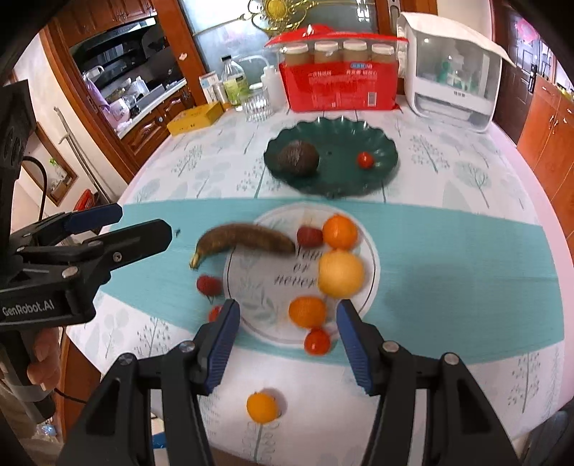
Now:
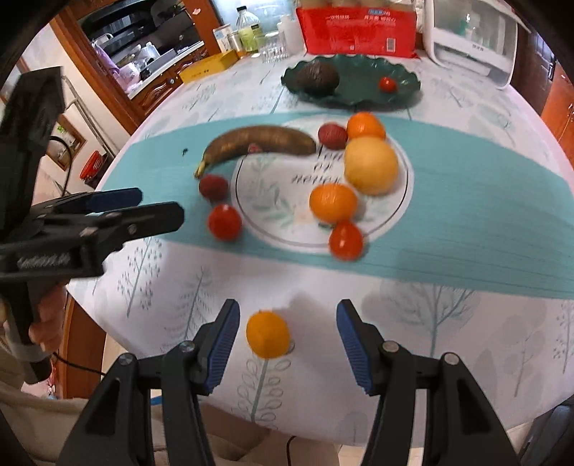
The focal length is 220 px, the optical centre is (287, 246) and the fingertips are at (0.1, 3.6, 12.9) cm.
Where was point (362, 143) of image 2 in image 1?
[333, 259]
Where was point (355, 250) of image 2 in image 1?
[324, 349]
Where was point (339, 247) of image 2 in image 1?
[312, 348]
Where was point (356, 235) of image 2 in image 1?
[325, 337]
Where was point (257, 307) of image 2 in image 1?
[251, 386]
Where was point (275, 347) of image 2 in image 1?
[267, 417]
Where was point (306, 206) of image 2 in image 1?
[286, 310]
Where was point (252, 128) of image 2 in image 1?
[238, 227]
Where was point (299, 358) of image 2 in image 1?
[286, 420]
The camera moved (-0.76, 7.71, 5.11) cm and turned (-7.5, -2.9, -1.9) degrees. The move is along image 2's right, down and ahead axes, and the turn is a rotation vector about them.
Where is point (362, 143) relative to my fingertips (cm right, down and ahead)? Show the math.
In image 1: (333, 259)
Lens distortion: too large to triangulate
Estimated depth ≈ 16.6 cm
Right of the camera ≈ 6.4 cm
Down from the camera ≈ -8.9 cm
Offset = (right, down, depth) - fingertips = (6.4, -8.9, 16.6) - (0.1, 3.6, 12.9) = (6.3, -12.5, 3.7) cm
Between the fingers? no
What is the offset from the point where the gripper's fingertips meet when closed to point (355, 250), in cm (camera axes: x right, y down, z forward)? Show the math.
In image 1: (324, 349)
Lens distortion: too large to triangulate
Estimated depth ≈ 16.2 cm
Right of the camera ≈ 5.2 cm
Down from the camera ≈ 0.3 cm
Offset = (right, down, depth) - fingertips = (5.2, 0.3, 16.2) - (0.1, 3.6, 12.9) = (5.1, -3.3, 3.3) cm
Between the fingers? no
